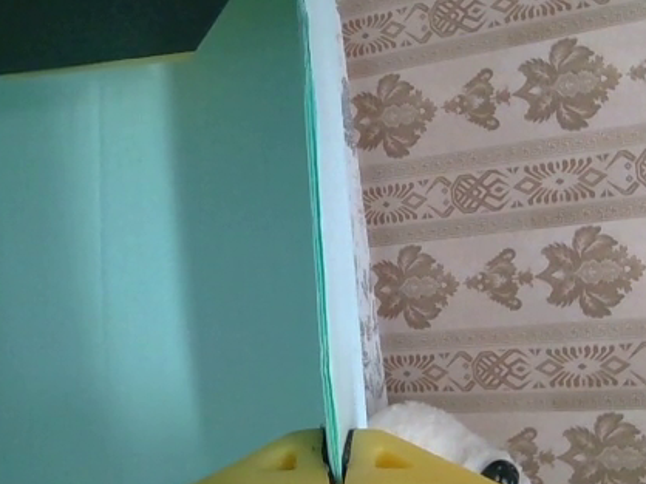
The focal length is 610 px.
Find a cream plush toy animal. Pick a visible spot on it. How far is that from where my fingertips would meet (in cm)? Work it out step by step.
Where the fingertips would meet: at (335, 461), depth ≈ 9.3 cm
Cream plush toy animal: at (418, 424), depth ≈ 35.1 cm
Ahead = object depth − fingertip depth = 35.1 − 9.3 = 25.8 cm
Right of the fingertips ≈ 5.2 cm
Down from the fingertips ≈ 7.7 cm
Straight-line distance = √(ahead² + right² + down²) = √(25.8² + 5.2² + 7.7²) = 27.4 cm
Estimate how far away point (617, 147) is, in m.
0.442
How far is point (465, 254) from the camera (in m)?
0.482
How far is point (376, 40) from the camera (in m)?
0.500
